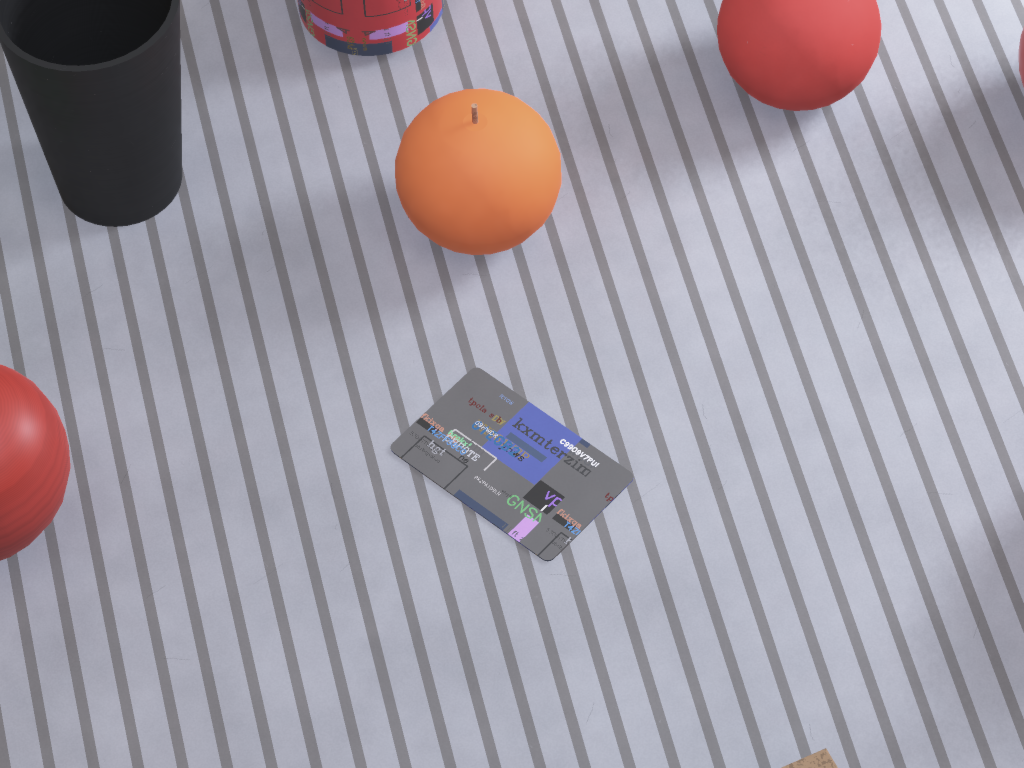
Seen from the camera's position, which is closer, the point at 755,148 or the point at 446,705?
the point at 446,705

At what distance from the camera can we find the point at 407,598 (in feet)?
4.293

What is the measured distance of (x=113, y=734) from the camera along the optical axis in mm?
1277

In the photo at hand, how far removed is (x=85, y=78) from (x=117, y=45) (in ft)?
0.282

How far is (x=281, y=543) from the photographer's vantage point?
1.325 metres

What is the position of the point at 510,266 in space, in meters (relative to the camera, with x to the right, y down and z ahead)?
(-0.001, -0.049, 1.403)

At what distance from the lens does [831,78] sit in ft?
4.625

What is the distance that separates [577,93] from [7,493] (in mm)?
333

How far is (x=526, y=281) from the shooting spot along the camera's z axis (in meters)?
1.398

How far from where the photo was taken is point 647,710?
1.276m

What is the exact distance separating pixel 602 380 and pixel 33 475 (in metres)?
0.240

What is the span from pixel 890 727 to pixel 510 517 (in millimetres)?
174

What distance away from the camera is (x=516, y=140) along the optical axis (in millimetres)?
1365

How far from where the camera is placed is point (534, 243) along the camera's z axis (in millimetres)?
1410

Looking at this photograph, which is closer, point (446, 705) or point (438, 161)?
point (446, 705)

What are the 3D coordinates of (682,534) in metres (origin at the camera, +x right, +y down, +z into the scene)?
(0.067, 0.060, 1.322)
